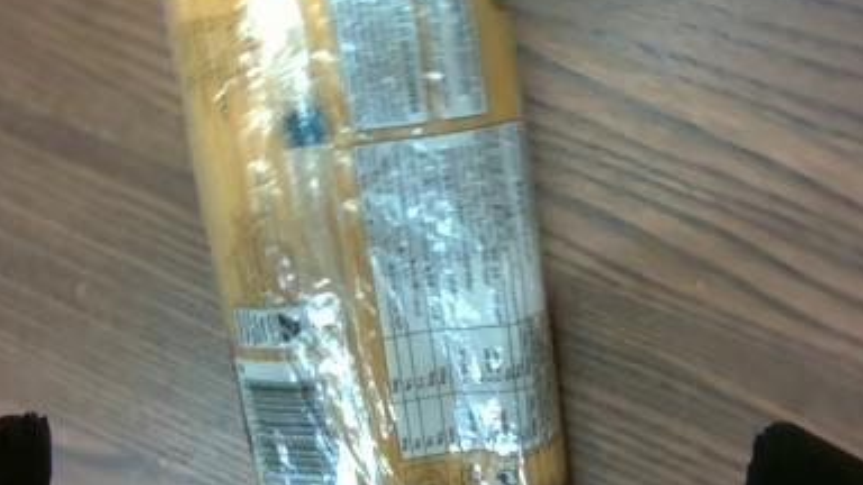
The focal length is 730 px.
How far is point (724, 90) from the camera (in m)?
0.186
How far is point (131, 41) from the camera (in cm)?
20.4
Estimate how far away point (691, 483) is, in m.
0.203
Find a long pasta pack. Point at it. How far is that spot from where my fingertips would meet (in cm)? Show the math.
Where the fingertips would meet: at (401, 457), depth ≈ 9.5 cm
Long pasta pack: at (342, 34), depth ≈ 16.6 cm
Ahead = object depth - fingertip depth = 16.6 - 9.5 = 7.1 cm
Right of the fingertips ≈ -1.3 cm
Down from the fingertips ≈ -7.0 cm
Straight-line distance = √(ahead² + right² + down²) = √(7.1² + (-1.3)² + (-7.0)²) = 10.1 cm
